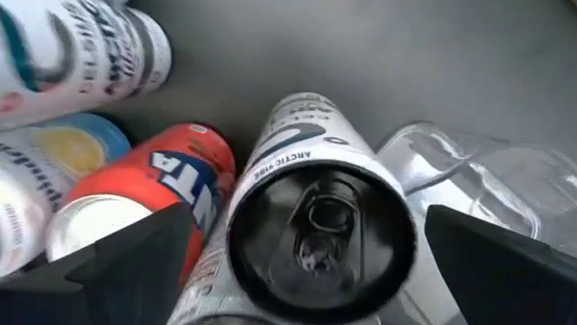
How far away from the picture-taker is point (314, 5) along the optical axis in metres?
0.22

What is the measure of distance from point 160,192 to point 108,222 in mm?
24

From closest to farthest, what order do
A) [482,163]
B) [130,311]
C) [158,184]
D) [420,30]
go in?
[130,311]
[158,184]
[420,30]
[482,163]

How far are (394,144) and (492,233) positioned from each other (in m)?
0.17

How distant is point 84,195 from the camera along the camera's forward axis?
13.5 centimetres

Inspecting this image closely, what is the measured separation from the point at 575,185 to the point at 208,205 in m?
0.27

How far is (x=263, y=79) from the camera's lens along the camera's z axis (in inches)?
9.32

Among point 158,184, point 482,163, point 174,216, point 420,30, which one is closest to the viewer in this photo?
point 174,216

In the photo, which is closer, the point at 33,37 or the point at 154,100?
the point at 33,37

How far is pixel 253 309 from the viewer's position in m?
0.11

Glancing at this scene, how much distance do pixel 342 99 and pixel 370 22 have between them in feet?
0.18

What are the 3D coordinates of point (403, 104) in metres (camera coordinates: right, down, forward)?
(0.081, -0.041, 0.239)

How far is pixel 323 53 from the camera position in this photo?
0.23m

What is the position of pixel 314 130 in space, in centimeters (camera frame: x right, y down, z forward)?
(1.0, -1.2, 12.3)

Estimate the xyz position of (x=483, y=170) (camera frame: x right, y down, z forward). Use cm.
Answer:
(14.4, 0.6, 25.1)

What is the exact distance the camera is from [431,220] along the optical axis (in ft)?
0.35

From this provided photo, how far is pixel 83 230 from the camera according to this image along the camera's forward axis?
137mm

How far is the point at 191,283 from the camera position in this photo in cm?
13.5

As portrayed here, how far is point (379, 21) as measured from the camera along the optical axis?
0.735 feet

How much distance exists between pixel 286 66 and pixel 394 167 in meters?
0.11

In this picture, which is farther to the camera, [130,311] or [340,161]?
[340,161]

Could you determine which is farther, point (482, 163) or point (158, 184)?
point (482, 163)

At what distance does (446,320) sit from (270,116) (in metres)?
0.23
